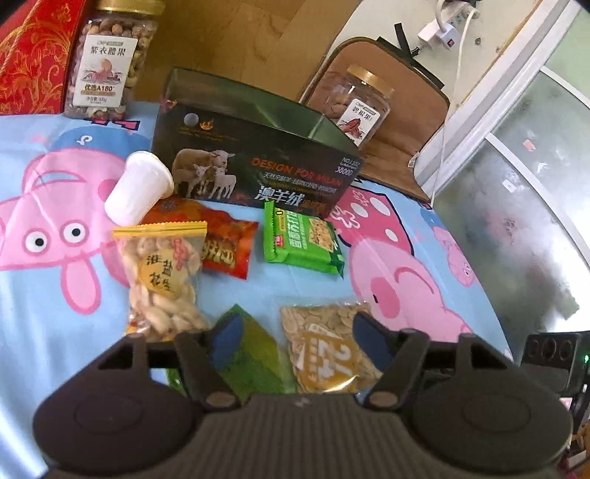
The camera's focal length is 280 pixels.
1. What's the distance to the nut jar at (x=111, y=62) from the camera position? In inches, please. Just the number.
7.2
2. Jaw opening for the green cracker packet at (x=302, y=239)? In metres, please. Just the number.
0.071
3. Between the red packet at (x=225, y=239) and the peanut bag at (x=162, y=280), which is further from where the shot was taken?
red packet
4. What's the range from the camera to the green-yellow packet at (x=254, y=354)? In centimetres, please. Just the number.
16.1
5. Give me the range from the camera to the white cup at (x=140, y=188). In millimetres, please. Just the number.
163
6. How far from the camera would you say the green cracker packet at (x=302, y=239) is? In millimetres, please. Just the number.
237
